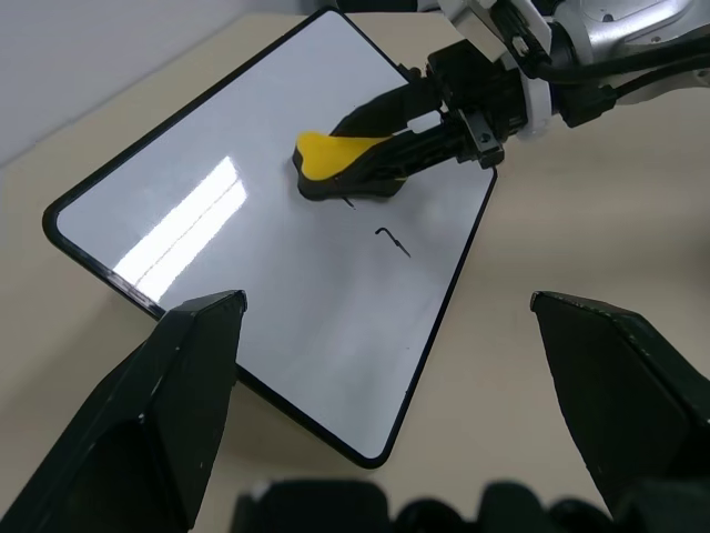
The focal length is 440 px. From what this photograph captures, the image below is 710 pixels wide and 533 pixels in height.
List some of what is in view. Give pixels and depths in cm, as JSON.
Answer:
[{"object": "eraser", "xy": [338, 167], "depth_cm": 26.0}, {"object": "drawings", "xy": [393, 239], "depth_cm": 30.3}]

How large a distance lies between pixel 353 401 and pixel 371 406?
12 millimetres

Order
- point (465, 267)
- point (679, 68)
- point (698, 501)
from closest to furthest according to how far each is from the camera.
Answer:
point (698, 501), point (679, 68), point (465, 267)

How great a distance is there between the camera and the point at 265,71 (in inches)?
11.57

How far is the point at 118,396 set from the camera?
6.0cm

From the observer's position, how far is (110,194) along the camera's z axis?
21.2 cm

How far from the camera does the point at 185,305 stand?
8.6 centimetres

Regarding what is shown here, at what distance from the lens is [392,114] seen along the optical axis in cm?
25.7

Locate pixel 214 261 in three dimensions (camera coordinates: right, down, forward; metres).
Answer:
(-0.072, -0.003, 0.229)

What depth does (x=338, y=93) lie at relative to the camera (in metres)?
0.325

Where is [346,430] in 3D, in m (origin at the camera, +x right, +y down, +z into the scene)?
(-0.004, 0.088, 0.238)

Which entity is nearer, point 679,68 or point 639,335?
point 639,335

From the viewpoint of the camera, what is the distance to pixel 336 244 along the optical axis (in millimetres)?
276

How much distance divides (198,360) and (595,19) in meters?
0.253

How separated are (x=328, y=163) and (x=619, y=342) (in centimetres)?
21.1

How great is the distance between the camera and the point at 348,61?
345 mm

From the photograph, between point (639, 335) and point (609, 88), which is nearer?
point (639, 335)

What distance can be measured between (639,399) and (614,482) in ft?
0.055
